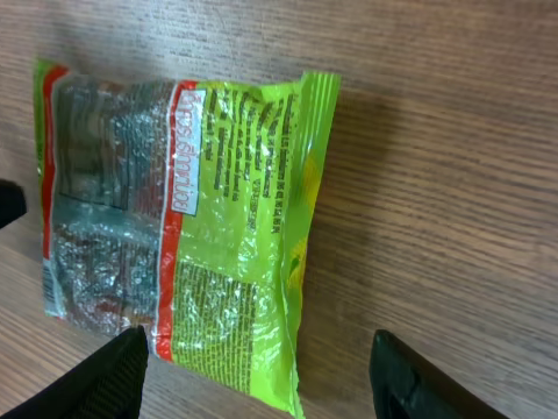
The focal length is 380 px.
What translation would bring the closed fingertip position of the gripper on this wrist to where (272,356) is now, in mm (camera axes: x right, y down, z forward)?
(3, 23, 53)

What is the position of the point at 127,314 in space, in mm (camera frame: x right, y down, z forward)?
(-71, 49, 172)

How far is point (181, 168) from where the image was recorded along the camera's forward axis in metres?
0.145

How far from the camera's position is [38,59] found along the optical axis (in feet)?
0.573

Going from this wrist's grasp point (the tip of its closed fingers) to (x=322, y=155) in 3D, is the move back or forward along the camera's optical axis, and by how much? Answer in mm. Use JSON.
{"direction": "forward", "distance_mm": 35}

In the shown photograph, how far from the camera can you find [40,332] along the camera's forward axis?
9.29 inches

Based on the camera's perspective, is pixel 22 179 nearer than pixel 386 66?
No

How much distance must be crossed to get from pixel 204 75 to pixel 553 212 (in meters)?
0.138

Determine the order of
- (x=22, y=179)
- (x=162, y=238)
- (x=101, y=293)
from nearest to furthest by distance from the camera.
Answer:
(x=162, y=238) < (x=101, y=293) < (x=22, y=179)

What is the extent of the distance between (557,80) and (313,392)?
0.150 m

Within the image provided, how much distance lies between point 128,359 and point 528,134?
13.3 cm

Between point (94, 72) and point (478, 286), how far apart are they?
0.192 m

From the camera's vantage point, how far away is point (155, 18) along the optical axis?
0.162 metres

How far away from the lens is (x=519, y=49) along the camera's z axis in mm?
121

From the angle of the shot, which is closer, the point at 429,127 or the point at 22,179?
the point at 429,127

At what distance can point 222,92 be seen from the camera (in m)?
0.136

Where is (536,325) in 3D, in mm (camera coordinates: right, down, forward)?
(89, 40, 135)

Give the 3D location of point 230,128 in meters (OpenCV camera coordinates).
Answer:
(-0.017, -0.029, 0.134)

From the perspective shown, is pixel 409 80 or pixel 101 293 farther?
pixel 101 293

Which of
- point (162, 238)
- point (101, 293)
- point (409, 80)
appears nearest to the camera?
point (409, 80)

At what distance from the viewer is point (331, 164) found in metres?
0.148

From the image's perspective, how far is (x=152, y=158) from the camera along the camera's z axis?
0.491 feet

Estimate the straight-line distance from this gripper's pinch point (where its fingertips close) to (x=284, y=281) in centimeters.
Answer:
4.6

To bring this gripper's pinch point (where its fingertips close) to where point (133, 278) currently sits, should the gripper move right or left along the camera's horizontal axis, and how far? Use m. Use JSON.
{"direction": "left", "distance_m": 0.060}

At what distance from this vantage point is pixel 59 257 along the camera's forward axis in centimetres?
18.2

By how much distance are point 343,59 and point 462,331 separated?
109 mm
